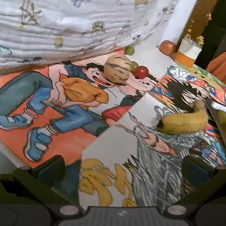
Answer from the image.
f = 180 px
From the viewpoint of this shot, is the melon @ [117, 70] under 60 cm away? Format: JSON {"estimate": true}
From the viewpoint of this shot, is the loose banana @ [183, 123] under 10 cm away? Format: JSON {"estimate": false}
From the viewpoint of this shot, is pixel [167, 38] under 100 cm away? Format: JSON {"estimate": true}
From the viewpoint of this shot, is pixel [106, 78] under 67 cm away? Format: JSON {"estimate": true}
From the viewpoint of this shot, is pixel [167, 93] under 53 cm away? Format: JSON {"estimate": true}
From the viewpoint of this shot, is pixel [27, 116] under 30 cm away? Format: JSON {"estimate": true}
